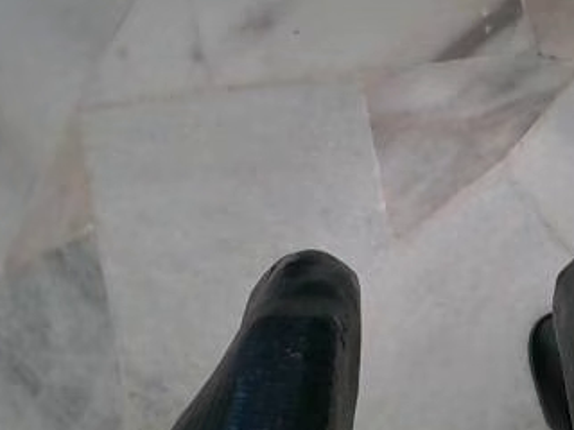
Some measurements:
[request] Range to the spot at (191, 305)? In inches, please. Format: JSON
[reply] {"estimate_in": 28.8}
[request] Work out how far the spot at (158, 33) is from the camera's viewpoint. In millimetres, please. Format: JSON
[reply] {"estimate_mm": 802}
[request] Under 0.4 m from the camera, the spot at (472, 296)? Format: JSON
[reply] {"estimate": false}
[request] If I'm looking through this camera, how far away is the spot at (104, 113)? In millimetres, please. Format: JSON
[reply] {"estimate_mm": 800}
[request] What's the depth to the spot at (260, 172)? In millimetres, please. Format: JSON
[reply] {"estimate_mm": 733}
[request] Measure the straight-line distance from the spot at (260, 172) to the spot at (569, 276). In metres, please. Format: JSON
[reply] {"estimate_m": 0.644}
